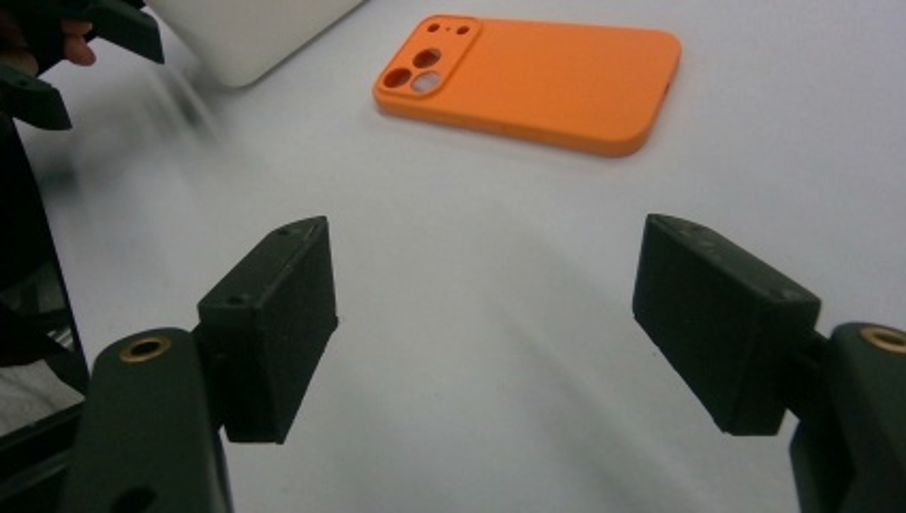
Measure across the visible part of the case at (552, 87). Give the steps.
Real size ~ 15.0 cm
Edge pixels: (380, 74), (666, 96)
Size in the image = sqrt((666 - 380)**2 + (96 - 74)**2) = 287 px
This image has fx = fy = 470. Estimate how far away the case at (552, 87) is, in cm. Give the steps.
Depth = focal length * real size / size in the image = 470 * 15.0 / 287 = 24.6 cm
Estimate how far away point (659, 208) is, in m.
0.188
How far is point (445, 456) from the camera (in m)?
0.161
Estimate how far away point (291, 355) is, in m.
0.081
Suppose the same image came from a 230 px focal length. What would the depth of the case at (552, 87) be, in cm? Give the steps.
Depth = focal length * real size / size in the image = 230 * 15.0 / 287 = 12.0 cm
